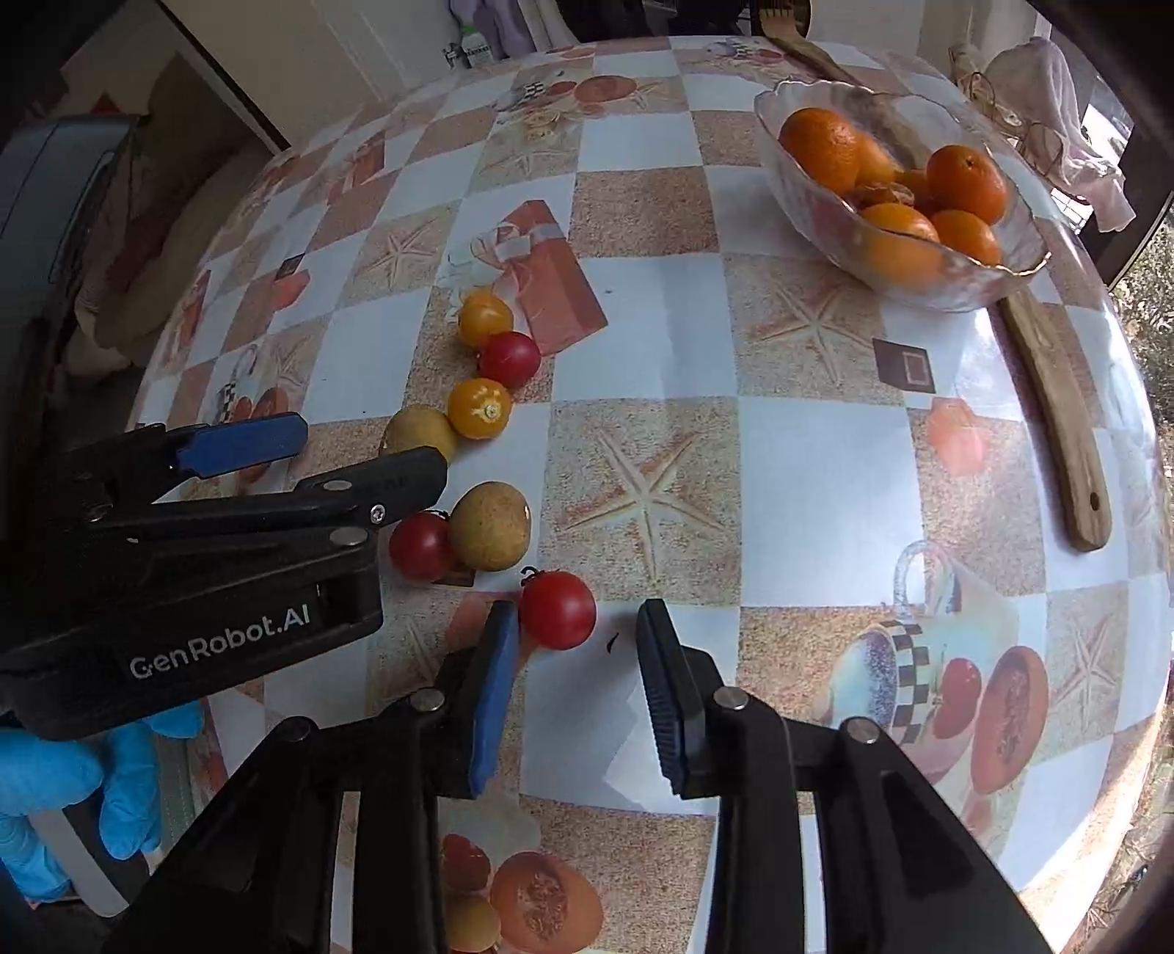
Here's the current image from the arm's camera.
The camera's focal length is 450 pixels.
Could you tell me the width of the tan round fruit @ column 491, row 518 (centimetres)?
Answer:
2.4 centimetres
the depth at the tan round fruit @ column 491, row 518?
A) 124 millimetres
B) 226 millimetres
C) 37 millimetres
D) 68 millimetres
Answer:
A)
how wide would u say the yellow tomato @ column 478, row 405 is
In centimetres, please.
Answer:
2.1 centimetres
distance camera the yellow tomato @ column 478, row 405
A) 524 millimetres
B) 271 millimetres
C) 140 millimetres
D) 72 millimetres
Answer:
C)
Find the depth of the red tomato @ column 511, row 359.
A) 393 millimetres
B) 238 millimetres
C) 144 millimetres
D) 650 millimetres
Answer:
C)
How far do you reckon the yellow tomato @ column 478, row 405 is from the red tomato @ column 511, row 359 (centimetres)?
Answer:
2.0 centimetres
